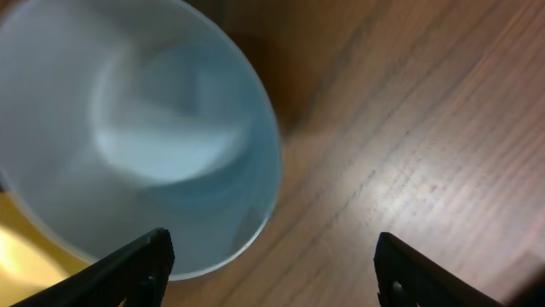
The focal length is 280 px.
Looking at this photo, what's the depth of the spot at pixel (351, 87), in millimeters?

132

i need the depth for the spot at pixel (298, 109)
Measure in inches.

5.4

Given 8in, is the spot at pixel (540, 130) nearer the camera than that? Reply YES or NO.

YES

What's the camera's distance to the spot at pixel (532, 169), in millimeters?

136

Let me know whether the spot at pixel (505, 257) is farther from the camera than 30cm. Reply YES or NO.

NO

